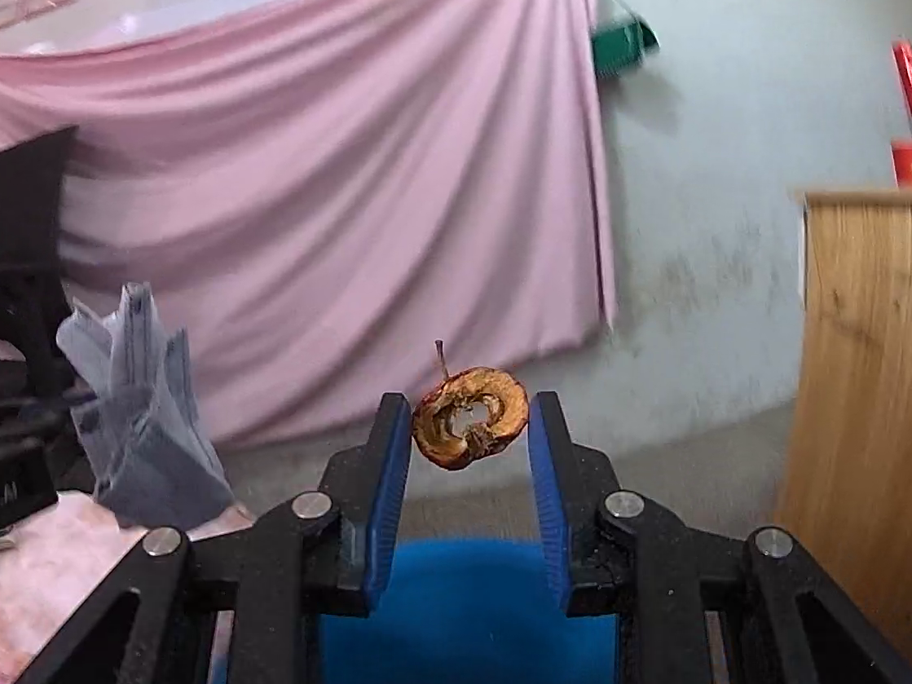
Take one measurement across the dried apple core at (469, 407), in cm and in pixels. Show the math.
True span ≈ 2.8 cm
Edges: (441, 468), (489, 367)
Apparent span = √((489 - 441)² + (468 - 367)²) = 112 px
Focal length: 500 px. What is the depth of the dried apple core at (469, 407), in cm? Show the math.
Distance = focal length × true span / apparent span = 500 × 2.8 / 112 = 12.5 cm
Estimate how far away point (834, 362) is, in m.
0.492
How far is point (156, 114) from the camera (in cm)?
88.6
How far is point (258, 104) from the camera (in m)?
0.957
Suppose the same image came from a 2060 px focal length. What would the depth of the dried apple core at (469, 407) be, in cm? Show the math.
Distance = focal length × true span / apparent span = 2060 × 2.8 / 112 = 51.5 cm
